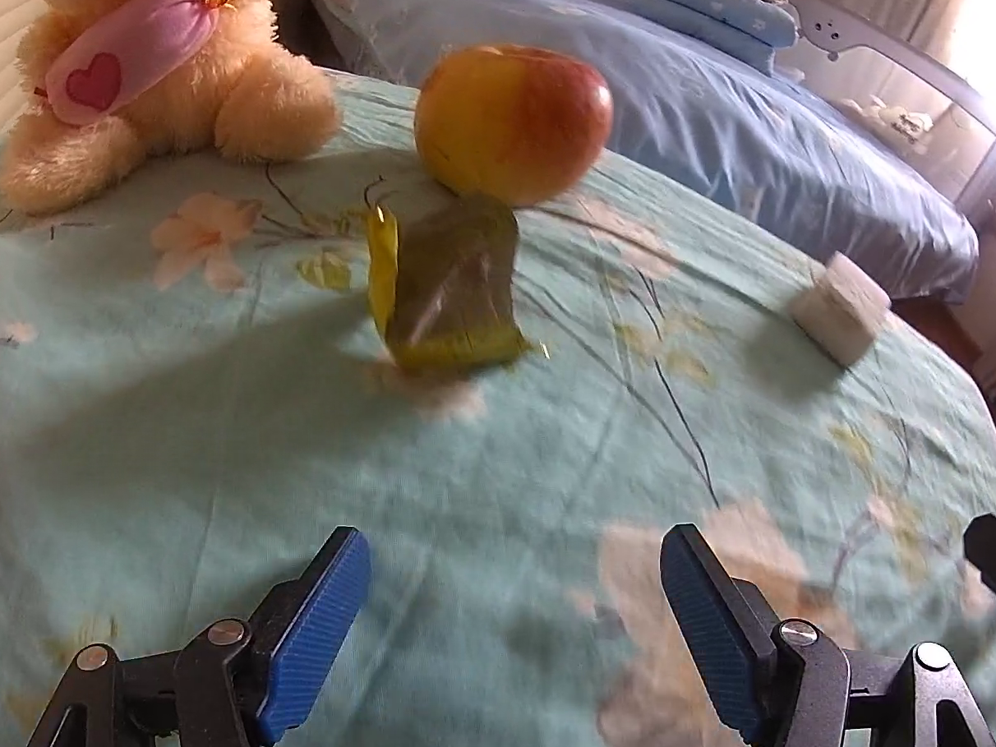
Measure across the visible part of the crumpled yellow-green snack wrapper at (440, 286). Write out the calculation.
Actual span ~ 3.8 cm
Edges: (367, 295), (512, 278)
Span in the image = sqrt((512 - 367)**2 + (295 - 278)**2) = 146 px
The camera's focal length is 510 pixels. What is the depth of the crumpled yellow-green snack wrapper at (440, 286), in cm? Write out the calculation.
Distance = focal length * actual span / span in the image = 510 * 3.8 / 146 = 13.3 cm
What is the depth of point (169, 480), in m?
0.11
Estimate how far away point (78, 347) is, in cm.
12.6
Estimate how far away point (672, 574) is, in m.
0.11
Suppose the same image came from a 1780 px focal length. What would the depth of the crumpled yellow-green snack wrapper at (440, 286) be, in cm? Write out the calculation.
Distance = focal length * actual span / span in the image = 1780 * 3.8 / 146 = 46.3 cm
